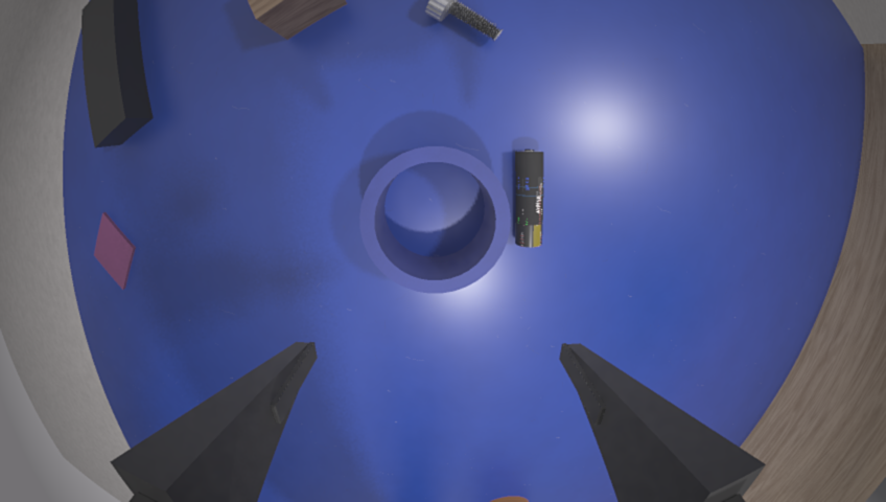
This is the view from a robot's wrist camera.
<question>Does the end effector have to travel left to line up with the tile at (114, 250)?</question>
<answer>Yes</answer>
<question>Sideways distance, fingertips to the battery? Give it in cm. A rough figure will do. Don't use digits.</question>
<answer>Right by six centimetres</answer>
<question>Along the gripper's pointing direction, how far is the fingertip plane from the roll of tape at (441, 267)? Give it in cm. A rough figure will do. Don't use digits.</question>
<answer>Fourteen centimetres</answer>
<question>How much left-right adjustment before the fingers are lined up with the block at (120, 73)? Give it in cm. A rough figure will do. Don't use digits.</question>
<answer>Left by twenty-eight centimetres</answer>
